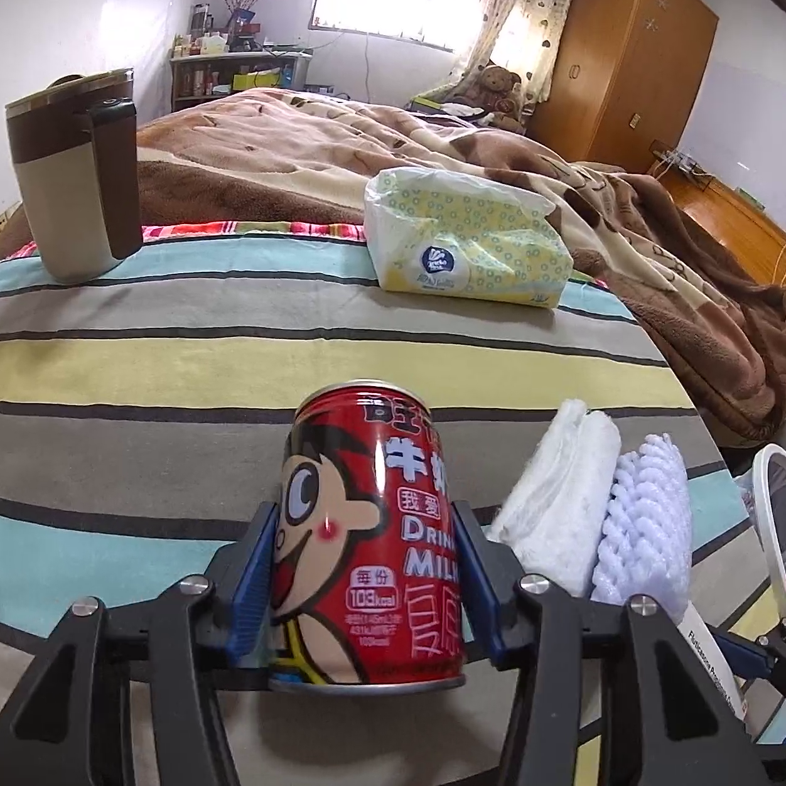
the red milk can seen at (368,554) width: 2 inches
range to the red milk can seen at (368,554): 3 inches
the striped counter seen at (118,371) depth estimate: 6 inches
